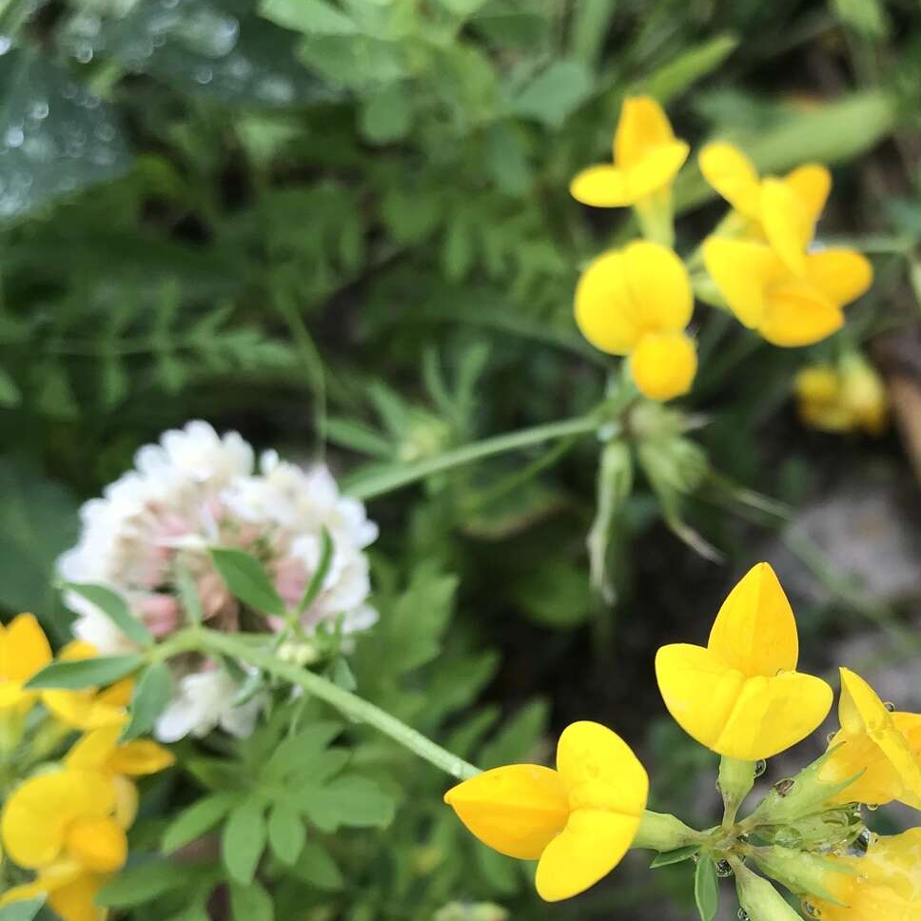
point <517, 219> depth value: 185 mm.
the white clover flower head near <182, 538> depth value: 152 mm.
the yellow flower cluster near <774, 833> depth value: 124 mm.
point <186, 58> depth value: 180 mm.
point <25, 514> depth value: 175 mm.
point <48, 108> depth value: 169 mm.
